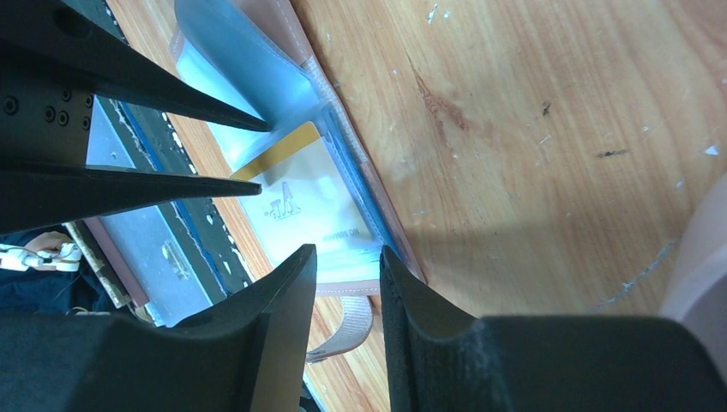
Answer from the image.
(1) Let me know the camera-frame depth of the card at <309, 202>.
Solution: 16.3 centimetres
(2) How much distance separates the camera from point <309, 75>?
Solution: 13.9 centimetres
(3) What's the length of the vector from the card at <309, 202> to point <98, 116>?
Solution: 32.6 centimetres
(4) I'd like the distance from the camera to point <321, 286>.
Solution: 19.3 centimetres
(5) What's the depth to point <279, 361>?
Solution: 8.4 centimetres
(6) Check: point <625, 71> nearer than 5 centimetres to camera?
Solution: no
